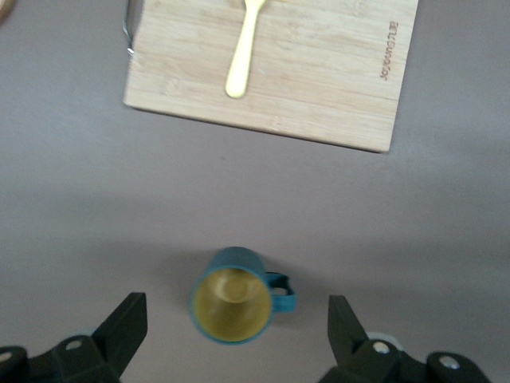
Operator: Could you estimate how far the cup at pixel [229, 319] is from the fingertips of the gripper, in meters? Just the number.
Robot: 0.193
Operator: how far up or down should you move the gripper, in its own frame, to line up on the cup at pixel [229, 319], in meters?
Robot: 0.091 down
